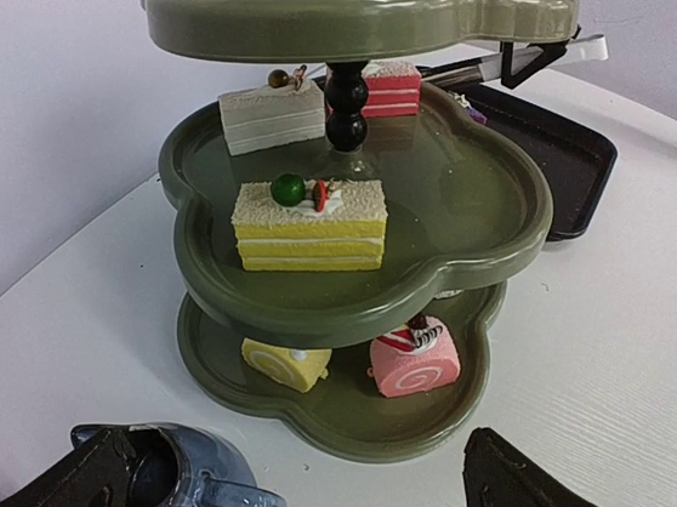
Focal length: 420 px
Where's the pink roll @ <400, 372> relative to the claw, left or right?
right
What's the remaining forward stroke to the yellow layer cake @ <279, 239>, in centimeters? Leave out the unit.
10.3
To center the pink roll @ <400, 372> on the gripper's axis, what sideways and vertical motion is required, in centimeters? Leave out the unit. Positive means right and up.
(6.5, -9.4)
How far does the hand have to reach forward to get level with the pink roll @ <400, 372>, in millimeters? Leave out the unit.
132
